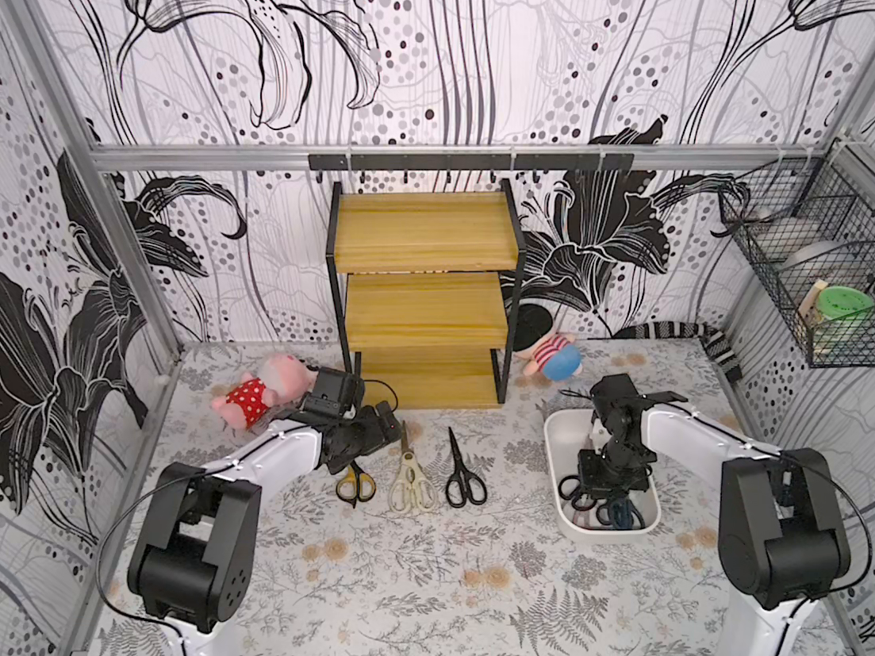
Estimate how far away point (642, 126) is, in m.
0.925
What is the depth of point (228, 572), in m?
0.519
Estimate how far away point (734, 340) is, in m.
1.233
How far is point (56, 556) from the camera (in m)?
0.898
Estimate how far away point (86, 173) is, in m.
0.939
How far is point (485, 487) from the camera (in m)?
1.011
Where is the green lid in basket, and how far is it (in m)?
(834, 302), 0.810 m
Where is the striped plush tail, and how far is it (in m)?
(714, 339), 1.234 m
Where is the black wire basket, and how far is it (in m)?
(845, 261), 0.801 m
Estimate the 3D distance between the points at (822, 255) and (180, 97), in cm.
95.7
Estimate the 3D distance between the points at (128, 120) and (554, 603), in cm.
99.5
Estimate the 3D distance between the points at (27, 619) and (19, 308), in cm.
44.6
